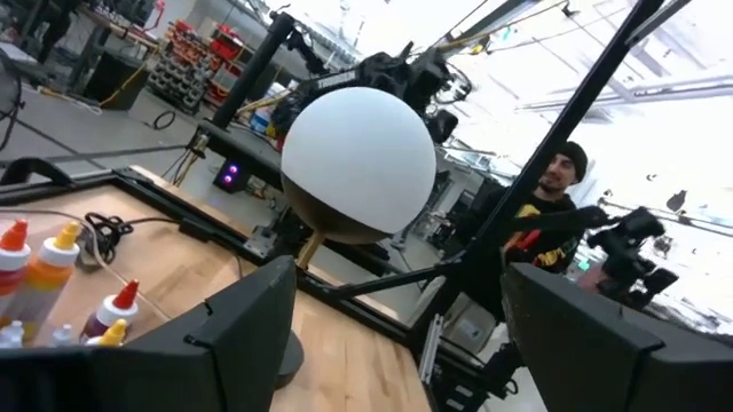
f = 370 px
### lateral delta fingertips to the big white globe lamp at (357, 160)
left 2.6 cm

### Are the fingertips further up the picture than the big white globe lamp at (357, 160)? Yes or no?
no

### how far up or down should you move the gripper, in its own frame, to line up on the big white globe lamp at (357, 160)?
down 4.7 cm

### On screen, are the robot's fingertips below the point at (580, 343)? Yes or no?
no

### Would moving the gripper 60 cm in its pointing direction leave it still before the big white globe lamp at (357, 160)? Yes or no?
no

